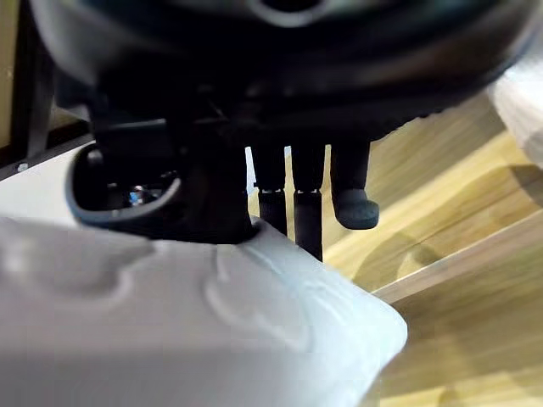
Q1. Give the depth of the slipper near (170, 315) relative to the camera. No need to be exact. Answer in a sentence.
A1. From where the picture was taken, the slipper near (170, 315) is about 5 cm away.

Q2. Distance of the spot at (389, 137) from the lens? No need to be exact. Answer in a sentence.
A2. Relative to the camera, the spot at (389, 137) sits at a depth of 26 cm.

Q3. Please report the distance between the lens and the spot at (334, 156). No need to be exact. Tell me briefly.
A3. The camera depth at the spot at (334, 156) is 12 cm.

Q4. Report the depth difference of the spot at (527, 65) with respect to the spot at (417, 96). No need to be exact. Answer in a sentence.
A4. The front-to-back separation from the spot at (417, 96) back to the spot at (527, 65) is 6 cm.

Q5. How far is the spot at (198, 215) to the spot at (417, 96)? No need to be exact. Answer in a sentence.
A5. The actual distance between the spot at (198, 215) and the spot at (417, 96) is close to 5 cm.

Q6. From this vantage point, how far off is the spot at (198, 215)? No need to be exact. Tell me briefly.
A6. The camera depth at the spot at (198, 215) is 6 cm.

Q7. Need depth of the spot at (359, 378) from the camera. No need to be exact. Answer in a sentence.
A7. In camera coordinates, the spot at (359, 378) has a depth of 7 cm.

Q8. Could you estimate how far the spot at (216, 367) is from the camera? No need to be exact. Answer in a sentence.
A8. The camera's distance to the spot at (216, 367) comes out to 5 cm.

